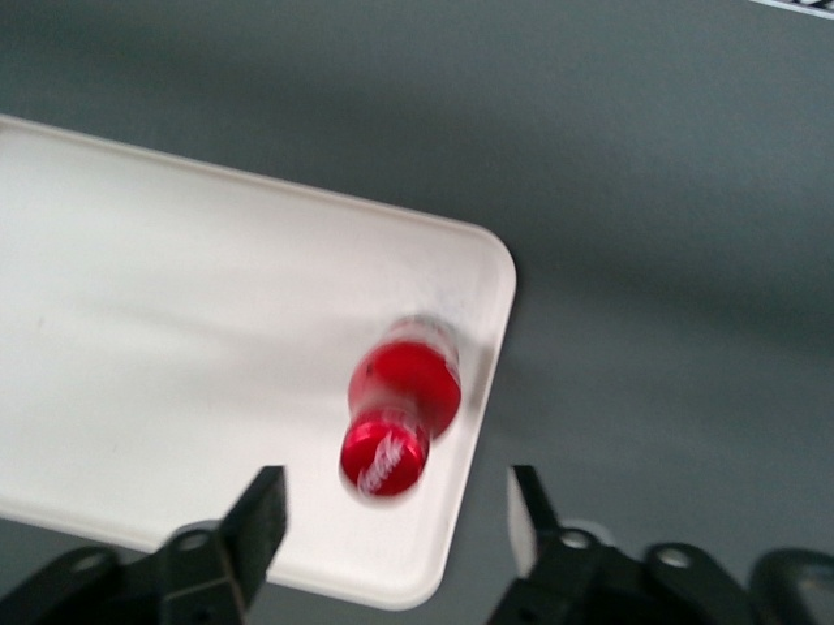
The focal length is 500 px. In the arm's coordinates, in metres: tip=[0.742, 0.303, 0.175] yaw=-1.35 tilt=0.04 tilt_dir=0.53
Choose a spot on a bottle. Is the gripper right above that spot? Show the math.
Bottle: pixel (396, 402)
Where the gripper would land: (394, 470)
Error right in the image ~ 0.000 m
Error up in the image ~ 0.017 m
Image right, in the arm's axes = (cos(yaw), sin(yaw)) = (cos(-1.35), sin(-1.35)) = (0.219, -0.976)
Image up, in the arm's axes = (-sin(yaw), cos(yaw)) = (0.976, 0.219)
Move = error right * image right + error up * image up = 0.000 * (0.219, -0.976) + 0.017 * (0.976, 0.219) = (0.017, 0.004) m
New position = tip + move = (0.742, 0.303) + (0.017, 0.004) = (0.759, 0.307) m
Length of the move = sqrt(0.017**2 + 0.004**2) = 0.017 m
Lined up (within 0.02 m)? 0.017 < 0.02, so yes
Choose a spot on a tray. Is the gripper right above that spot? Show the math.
Tray: pixel (196, 300)
Where the gripper would land: (394, 470)
Error right in the image ~ -0.144 m
Error up in the image ~ 0.049 m
Image right, in the arm's axes = (cos(yaw), sin(yaw)) = (cos(-1.35), sin(-1.35)) = (0.219, -0.976)
Image up, in the arm's axes = (-sin(yaw), cos(yaw)) = (0.976, 0.219)
Move = error right * image right + error up * image up = -0.144 * (0.219, -0.976) + 0.049 * (0.976, 0.219) = (0.016, 0.151) m
New position = tip + move = (0.742, 0.303) + (0.016, 0.151) = (0.758, 0.454) m
Length of the move = sqrt(0.016**2 + 0.151**2) = 0.152 m
Lined up (within 0.02 m)? 0.152 >= 0.02, so no
